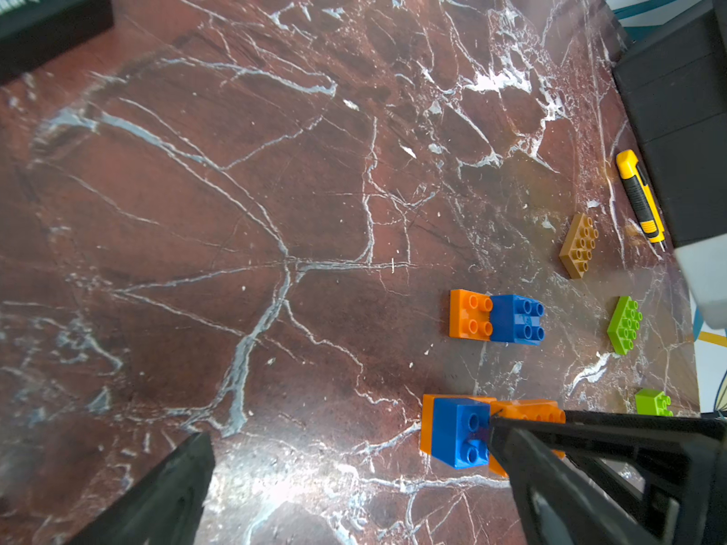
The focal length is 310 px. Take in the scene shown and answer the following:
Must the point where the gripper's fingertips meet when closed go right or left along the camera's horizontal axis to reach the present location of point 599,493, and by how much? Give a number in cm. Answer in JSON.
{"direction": "right", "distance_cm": 5.4}

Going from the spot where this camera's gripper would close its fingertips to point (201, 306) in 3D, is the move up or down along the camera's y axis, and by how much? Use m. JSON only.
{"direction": "up", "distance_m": 0.036}

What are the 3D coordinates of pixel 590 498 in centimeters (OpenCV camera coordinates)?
(4.8, 4.5, 6.6)

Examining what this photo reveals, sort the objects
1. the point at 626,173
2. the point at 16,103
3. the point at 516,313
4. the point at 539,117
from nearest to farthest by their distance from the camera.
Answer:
the point at 16,103 → the point at 516,313 → the point at 539,117 → the point at 626,173

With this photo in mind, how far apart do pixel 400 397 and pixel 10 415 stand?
0.559 ft

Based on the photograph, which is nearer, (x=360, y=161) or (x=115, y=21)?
(x=115, y=21)

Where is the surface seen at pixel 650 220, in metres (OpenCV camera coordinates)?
(0.402, -0.068, 0.434)

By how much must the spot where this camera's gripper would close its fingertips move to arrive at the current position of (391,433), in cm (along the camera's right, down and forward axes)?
(1.9, 4.0, 8.8)

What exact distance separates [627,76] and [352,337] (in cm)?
55.6

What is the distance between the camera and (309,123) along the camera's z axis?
0.577ft

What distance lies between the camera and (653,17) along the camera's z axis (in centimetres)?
51.0

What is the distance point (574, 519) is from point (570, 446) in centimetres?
7.7

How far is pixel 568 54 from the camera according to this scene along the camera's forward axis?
381 millimetres

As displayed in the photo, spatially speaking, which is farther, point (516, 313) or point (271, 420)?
point (516, 313)

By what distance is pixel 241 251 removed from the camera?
14.8cm

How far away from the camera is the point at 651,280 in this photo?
0.451m

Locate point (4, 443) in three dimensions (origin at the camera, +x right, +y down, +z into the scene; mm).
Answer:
(-121, 54, 100)

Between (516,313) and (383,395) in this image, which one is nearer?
(383,395)

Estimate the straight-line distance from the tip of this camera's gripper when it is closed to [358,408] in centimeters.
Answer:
8.0

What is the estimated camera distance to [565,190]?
33.7 cm

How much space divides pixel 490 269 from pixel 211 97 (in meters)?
0.221

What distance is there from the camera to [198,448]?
87mm

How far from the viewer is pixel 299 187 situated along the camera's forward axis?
168mm

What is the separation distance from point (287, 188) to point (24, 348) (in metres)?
0.119

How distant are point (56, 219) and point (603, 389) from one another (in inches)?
17.93

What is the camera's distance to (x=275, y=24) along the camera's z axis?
0.561ft

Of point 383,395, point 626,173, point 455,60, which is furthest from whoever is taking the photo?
point 626,173
